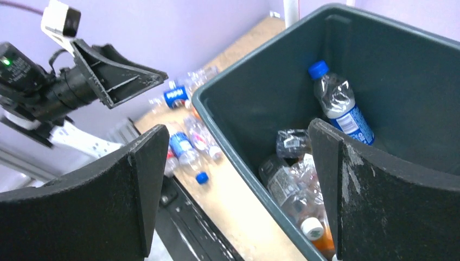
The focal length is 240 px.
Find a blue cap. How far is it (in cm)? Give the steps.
Location: (320, 66)
Edge pixels: (310, 74), (327, 65)
Size in the image = sqrt((327 - 310)**2 + (74 - 65)**2) = 19 px
Real size ~ 3.2 cm
Distance = focal length * real size / size in the image = 240 * 3.2 / 19 = 40.4 cm
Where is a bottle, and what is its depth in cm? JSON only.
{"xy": [203, 141], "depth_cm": 70.5}
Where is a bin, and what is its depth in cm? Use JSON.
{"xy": [396, 61], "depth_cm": 33.0}
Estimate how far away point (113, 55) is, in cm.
38.7
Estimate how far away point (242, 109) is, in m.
0.400
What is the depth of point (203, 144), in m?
0.698
